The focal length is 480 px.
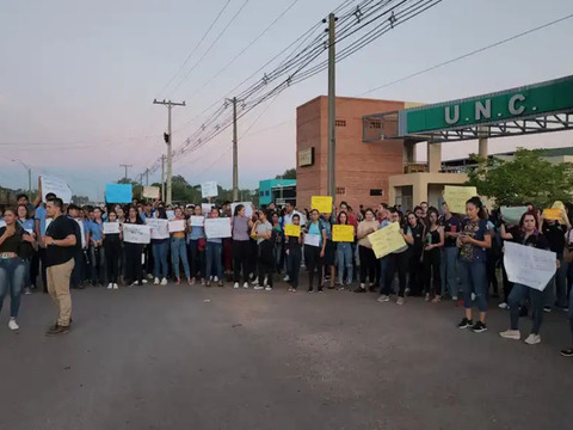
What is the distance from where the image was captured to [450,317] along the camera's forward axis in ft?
26.4

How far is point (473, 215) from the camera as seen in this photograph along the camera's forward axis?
726 cm

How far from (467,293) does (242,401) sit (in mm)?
4162

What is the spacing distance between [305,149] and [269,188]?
31.0 metres

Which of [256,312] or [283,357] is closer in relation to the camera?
[283,357]

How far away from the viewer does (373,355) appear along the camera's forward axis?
5989 mm

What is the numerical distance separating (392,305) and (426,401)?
15.0 ft

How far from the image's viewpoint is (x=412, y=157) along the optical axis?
3532 centimetres

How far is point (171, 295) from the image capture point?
998 cm

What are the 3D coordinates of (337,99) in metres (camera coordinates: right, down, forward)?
(3.42, -7.76, 32.12)

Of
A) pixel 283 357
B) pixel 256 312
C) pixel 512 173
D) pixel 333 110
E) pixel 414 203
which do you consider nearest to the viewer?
pixel 283 357

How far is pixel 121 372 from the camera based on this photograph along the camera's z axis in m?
5.36

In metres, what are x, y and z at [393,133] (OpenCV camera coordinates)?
(7.43, -5.69, 33.21)

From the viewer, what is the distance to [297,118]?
3529 centimetres

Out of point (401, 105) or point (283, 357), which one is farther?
point (401, 105)

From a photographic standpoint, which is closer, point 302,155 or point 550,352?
point 550,352

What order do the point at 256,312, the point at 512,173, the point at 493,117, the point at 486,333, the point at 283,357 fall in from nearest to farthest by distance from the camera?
the point at 283,357 < the point at 486,333 < the point at 256,312 < the point at 512,173 < the point at 493,117

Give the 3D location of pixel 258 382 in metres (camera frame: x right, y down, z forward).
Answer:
(-0.30, 1.77, 5.03)

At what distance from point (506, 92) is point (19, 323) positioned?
24.0 meters

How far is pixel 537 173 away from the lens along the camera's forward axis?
19484mm

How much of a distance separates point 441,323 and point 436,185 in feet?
84.1

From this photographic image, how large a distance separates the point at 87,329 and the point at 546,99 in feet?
74.7

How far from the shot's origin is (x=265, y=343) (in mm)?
6486
